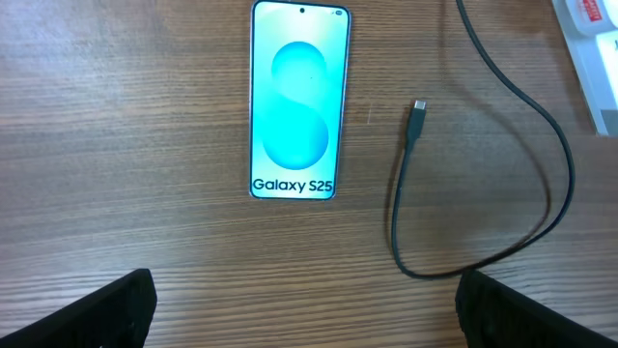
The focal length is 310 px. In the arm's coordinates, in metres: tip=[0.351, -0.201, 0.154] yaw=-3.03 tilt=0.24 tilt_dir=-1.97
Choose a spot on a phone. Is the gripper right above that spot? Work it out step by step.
Phone: at (299, 30)
Where the gripper would land: (284, 168)
Gap right in the image ≈ 0.011 m
Gap up in the image ≈ 0.101 m
Image right, in the arm's axes = (cos(yaw), sin(yaw)) = (cos(-3.03), sin(-3.03)) = (-0.994, -0.111)
Image up, in the arm's axes = (-sin(yaw), cos(yaw)) = (0.111, -0.994)
Move = gap right · image right + gap up · image up = 0.011 · (-0.994, -0.111) + 0.101 · (0.111, -0.994) = (0.000, -0.102) m
Target = tip + move = (0.351, -0.201) + (0.000, -0.102) = (0.351, -0.303) m
Distance to move = √(0.000² + (-0.102)²) = 0.102 m
Lined up (within 0.02 m)? 0.102 ≥ 0.02, so no
